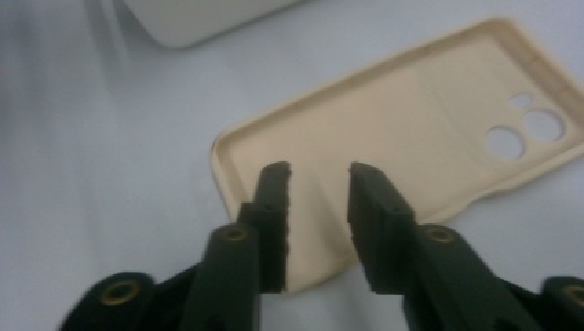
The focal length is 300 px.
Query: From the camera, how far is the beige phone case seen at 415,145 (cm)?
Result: 14.3 cm
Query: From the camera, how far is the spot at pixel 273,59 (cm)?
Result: 17.0 cm
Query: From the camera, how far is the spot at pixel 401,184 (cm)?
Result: 13.8 cm
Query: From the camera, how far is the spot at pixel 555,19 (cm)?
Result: 16.1 cm
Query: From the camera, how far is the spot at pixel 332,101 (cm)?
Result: 15.6 cm
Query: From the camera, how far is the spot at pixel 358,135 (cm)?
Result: 14.8 cm
